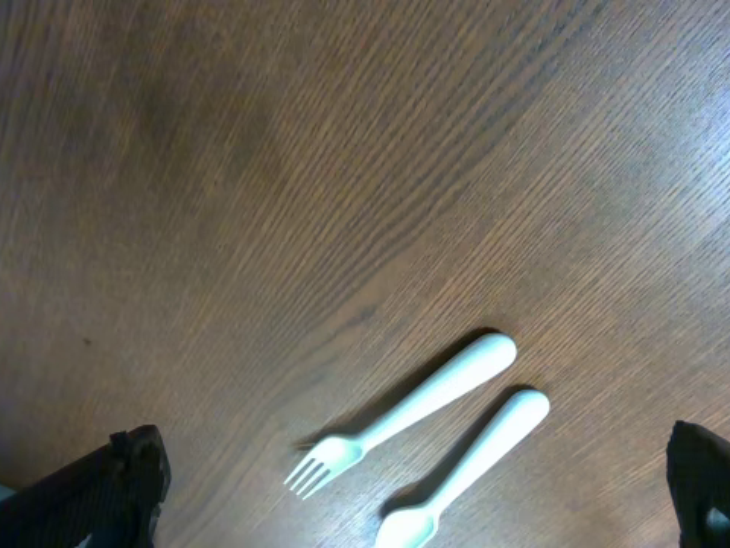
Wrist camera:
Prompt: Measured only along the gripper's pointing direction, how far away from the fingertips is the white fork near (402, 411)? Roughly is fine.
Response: 14cm

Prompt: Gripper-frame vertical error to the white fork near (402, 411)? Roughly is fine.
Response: Down: 11cm

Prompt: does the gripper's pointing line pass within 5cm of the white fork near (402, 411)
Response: Nope

